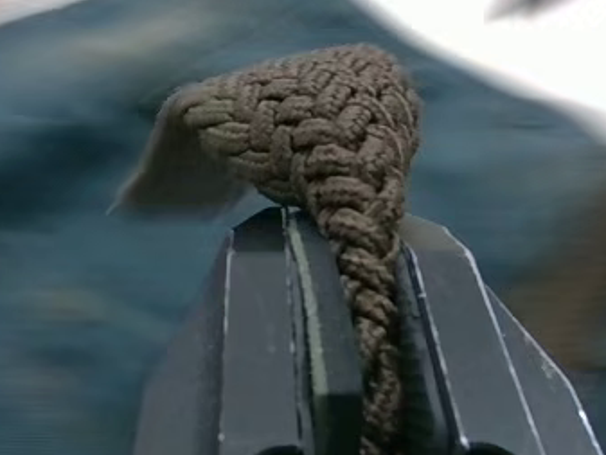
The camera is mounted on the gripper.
straight-line distance the surface at <421, 54> to the braided belt near <360, 211> - 354 mm
the surface at <439, 256>-to-surface at <421, 54> depth gap - 336 mm
measured depth of the braided belt near <360, 211> - 74 mm
